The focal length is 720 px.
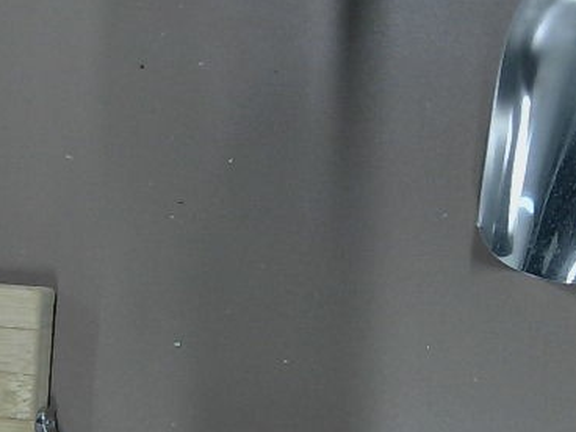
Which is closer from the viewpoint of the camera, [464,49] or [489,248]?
[489,248]

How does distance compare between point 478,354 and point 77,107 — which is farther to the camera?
point 77,107

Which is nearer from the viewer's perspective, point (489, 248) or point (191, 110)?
point (489, 248)

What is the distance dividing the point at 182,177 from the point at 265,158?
0.140 ft

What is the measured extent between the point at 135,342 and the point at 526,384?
0.189 meters

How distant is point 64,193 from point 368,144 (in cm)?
15.5

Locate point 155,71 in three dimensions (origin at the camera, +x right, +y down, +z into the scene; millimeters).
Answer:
(-66, -72, 367)

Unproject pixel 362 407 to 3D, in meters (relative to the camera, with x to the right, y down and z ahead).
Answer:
(0.035, 0.091, 0.339)

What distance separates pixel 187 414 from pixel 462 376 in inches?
5.27

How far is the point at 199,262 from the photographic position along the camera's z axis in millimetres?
357

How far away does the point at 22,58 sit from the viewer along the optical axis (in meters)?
0.379

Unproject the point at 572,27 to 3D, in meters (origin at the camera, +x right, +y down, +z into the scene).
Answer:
(0.120, -0.080, 0.306)

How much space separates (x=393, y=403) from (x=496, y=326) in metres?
0.060

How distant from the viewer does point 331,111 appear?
0.352 meters

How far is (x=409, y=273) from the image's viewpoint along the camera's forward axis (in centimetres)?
34.1

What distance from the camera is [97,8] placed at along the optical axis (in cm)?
37.5

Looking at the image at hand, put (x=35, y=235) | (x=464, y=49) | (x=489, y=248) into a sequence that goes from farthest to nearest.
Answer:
(x=35, y=235) → (x=464, y=49) → (x=489, y=248)

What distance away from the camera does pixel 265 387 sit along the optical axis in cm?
34.7

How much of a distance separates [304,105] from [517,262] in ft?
0.409

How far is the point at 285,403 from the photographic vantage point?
0.345 m

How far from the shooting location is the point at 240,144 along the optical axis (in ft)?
1.174

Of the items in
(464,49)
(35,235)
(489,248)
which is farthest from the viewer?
(35,235)

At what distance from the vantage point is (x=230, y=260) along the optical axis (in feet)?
1.162
